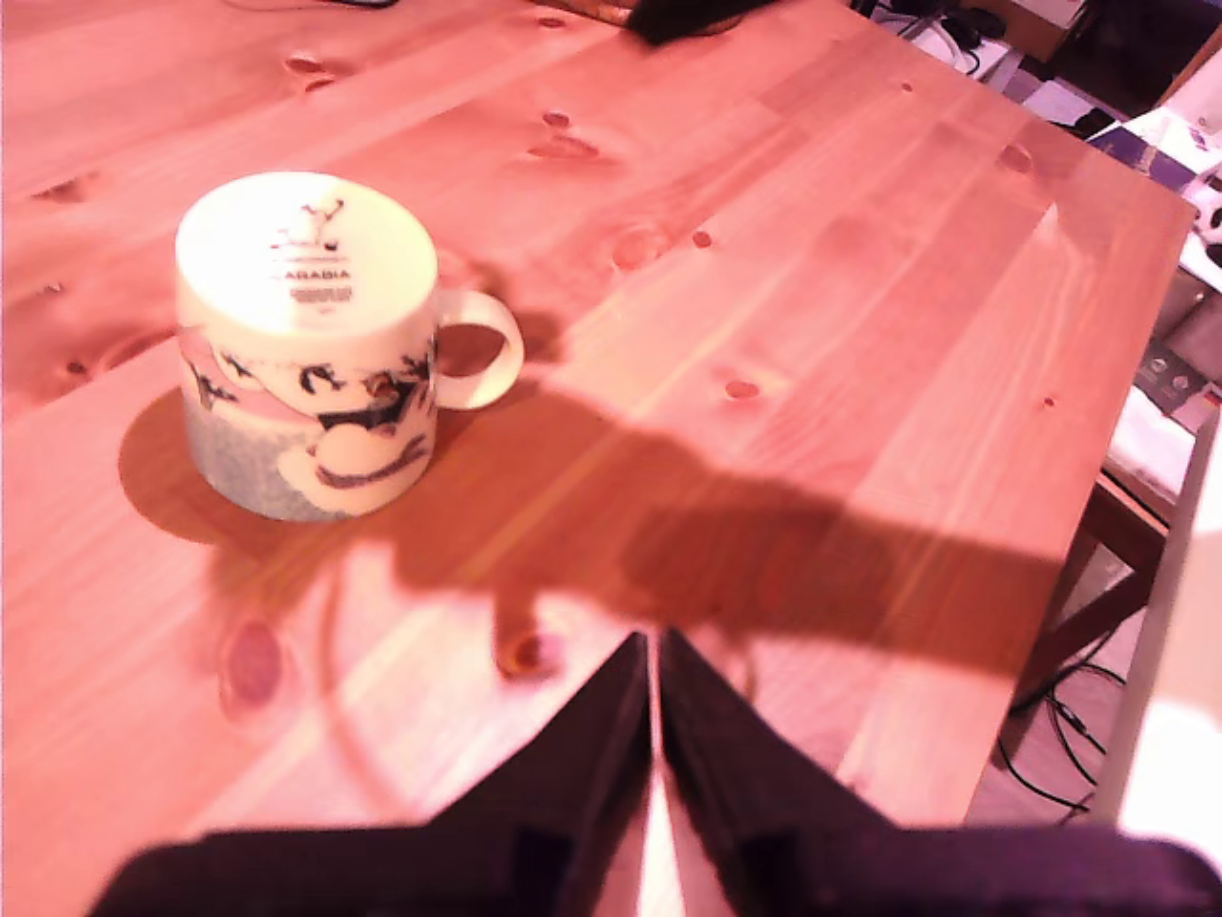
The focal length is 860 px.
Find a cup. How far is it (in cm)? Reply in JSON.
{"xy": [316, 344], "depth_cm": 23.8}
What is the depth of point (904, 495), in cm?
36.9
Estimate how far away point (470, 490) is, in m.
0.316
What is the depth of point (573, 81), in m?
0.502
